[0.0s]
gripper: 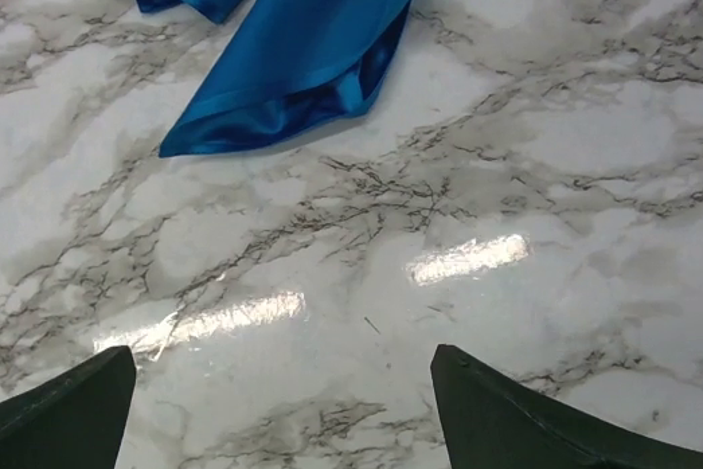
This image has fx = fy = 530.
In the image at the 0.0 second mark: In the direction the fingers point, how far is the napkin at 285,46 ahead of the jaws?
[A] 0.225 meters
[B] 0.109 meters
[A]
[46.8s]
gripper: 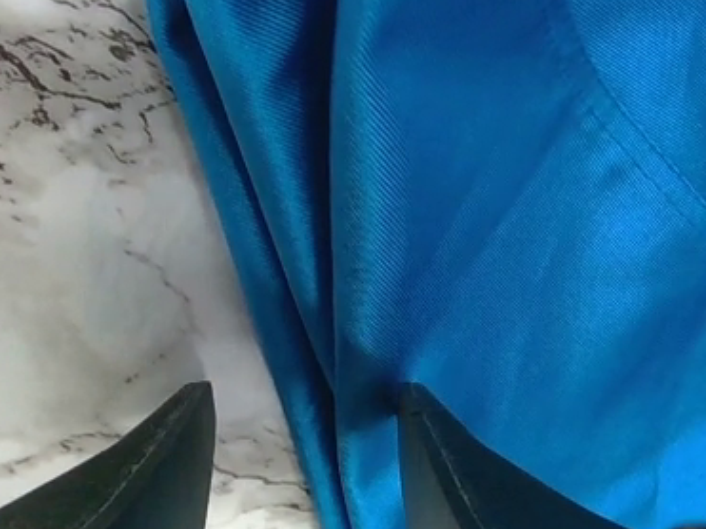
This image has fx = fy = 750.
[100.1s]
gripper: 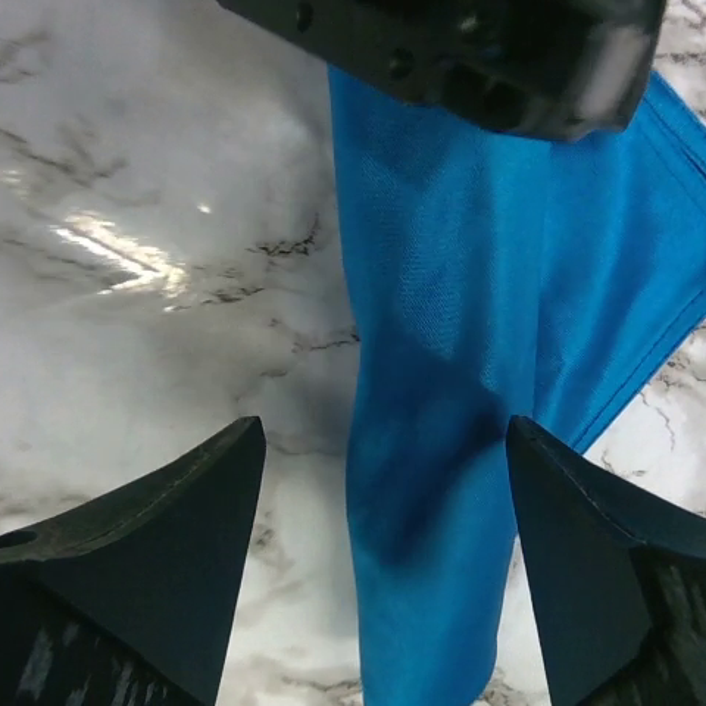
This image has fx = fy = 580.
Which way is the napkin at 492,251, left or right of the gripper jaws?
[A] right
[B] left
[A]
